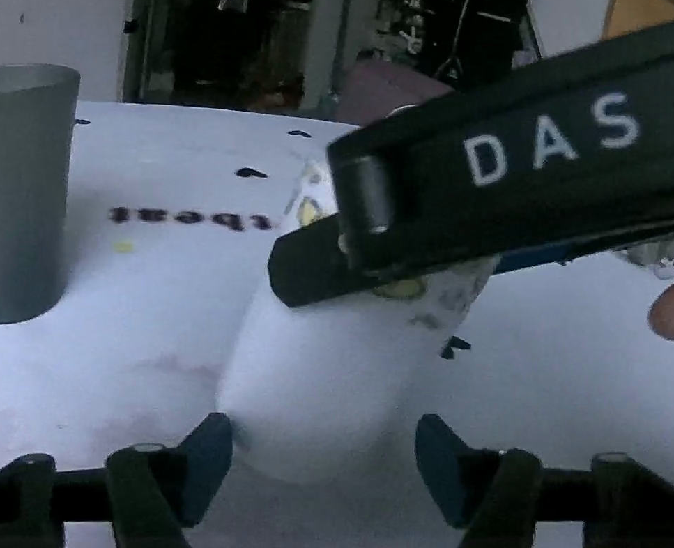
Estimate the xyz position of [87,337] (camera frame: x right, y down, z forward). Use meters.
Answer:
(-0.111, 0.027, 0.212)

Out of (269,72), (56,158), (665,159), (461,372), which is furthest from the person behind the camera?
(269,72)

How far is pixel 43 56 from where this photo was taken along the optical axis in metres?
2.23

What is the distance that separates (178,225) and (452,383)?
7.68 inches

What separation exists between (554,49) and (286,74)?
280.1cm

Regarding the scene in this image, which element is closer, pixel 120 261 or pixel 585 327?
pixel 120 261

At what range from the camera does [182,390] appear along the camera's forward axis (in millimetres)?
199

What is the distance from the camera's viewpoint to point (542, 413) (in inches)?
9.18

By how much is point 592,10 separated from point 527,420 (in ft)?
2.75

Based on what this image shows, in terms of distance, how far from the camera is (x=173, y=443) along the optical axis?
17.4cm

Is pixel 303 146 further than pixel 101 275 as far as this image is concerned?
Yes

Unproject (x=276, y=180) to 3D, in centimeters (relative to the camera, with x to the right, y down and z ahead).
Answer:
(-5.0, -7.7, 42.7)

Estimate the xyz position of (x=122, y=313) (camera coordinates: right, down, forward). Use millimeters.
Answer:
(-102, 18, 233)

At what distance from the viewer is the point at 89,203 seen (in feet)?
1.07

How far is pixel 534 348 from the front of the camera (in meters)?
0.28

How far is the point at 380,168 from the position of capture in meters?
0.07

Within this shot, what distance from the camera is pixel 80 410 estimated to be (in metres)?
0.18

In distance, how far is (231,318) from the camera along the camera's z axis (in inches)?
9.81

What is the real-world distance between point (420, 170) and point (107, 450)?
0.15 meters

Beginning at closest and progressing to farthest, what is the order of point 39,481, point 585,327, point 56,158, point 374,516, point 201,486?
point 39,481 < point 201,486 < point 374,516 < point 56,158 < point 585,327

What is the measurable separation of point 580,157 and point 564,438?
208 mm

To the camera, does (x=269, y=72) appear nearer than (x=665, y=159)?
No

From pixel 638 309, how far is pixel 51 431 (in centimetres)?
40.0
